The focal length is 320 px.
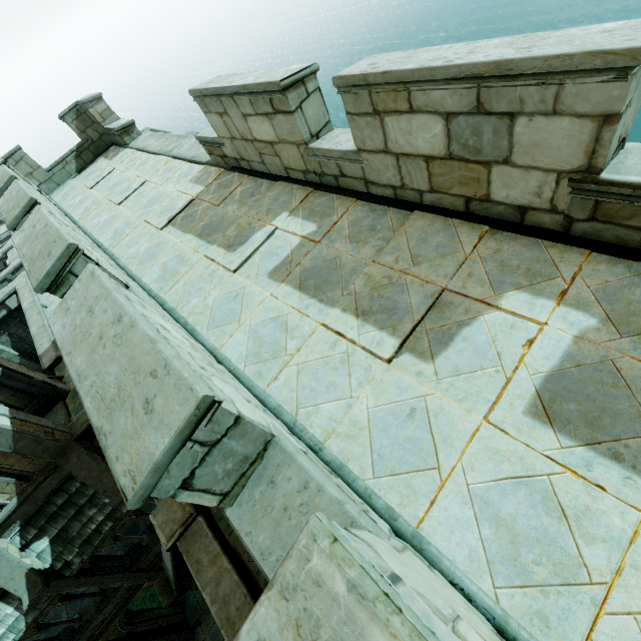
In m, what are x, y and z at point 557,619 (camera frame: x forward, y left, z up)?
(1.67, -1.23, -1.56)

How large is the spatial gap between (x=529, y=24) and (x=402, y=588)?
93.0 m

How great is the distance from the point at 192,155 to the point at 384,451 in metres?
7.64

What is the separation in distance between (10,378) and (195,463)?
13.0 meters

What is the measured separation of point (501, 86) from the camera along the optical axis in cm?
228

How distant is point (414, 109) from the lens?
2.85 meters

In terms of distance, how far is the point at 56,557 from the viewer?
9828mm

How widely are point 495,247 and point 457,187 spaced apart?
714mm

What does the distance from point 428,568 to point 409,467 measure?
0.61 meters

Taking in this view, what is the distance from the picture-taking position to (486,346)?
2605mm

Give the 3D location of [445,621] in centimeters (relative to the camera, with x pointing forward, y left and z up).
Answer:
(112, -43, -105)

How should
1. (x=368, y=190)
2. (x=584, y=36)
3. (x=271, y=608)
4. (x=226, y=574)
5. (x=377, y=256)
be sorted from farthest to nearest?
(x=226, y=574) > (x=368, y=190) > (x=377, y=256) > (x=584, y=36) > (x=271, y=608)

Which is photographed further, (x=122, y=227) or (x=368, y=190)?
(x=122, y=227)

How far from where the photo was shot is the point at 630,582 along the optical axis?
65.4 inches

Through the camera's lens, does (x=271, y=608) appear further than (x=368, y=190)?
No

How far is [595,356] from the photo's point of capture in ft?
7.44

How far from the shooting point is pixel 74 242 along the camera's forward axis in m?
3.45

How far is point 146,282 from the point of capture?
16.7 ft

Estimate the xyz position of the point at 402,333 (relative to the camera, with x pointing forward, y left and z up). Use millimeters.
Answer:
(2912, -742, -114)

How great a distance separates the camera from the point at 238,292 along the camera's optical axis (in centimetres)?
410

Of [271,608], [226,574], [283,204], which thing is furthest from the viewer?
[226,574]

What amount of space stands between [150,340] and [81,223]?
796cm

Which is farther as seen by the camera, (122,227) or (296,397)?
(122,227)
